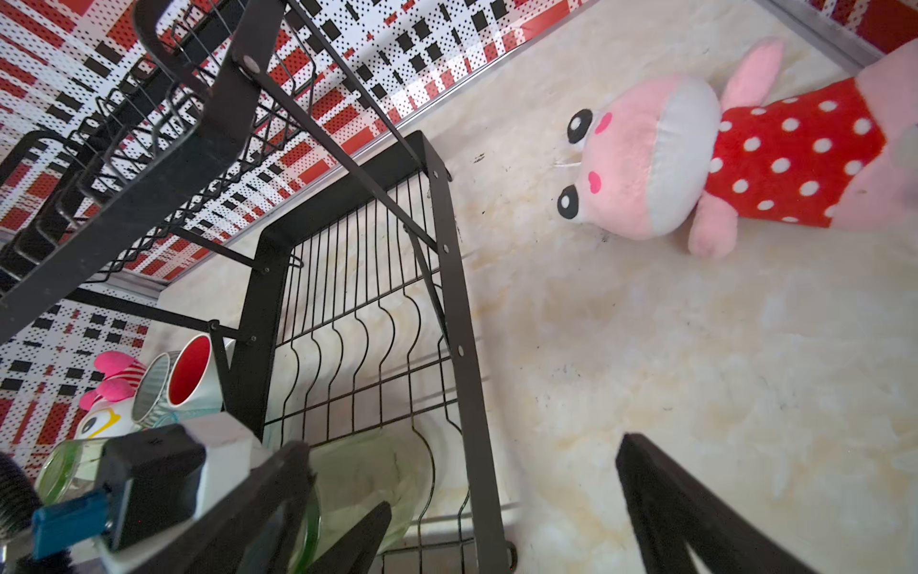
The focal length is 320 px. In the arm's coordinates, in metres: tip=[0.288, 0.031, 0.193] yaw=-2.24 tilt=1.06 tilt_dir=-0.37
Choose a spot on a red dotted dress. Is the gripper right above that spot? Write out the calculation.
Red dotted dress: pixel (792, 150)
Where the gripper would land: (579, 476)
Offset right in the image: about 0.165 m
Offset up in the image: about 0.162 m
Image right, in the arm's axes = (cos(yaw), sin(yaw)) = (cos(-2.24), sin(-2.24)) = (-0.620, -0.784)
Image up, in the arm's axes = (-sin(yaw), cos(yaw)) = (0.784, -0.620)
Move = offset right * image right + offset up * image up = 0.165 * (-0.620, -0.784) + 0.162 * (0.784, -0.620) = (0.025, -0.230) m
Goal = tip + move = (0.288, 0.031) + (0.025, -0.230) = (0.313, -0.199) m
Length of the move = sqrt(0.025^2 + (-0.230)^2) = 0.231 m
Lined up (within 0.02 m)? 0.231 >= 0.02, so no
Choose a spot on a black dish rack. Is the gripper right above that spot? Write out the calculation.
Black dish rack: pixel (355, 295)
Where the gripper would land: (579, 476)
Offset right in the image: about -0.230 m
Offset up in the image: about 0.179 m
Image right, in the arm's axes = (cos(yaw), sin(yaw)) = (cos(-2.24), sin(-2.24)) = (-0.620, -0.784)
Image up, in the arm's axes = (-sin(yaw), cos(yaw)) = (0.784, -0.620)
Move = offset right * image right + offset up * image up = -0.230 * (-0.620, -0.784) + 0.179 * (0.784, -0.620) = (0.283, 0.069) m
Goal = tip + move = (0.288, 0.031) + (0.283, 0.069) = (0.571, 0.100) m
Length of the move = sqrt(0.283^2 + 0.069^2) = 0.291 m
Lined up (within 0.02 m)? 0.291 >= 0.02, so no
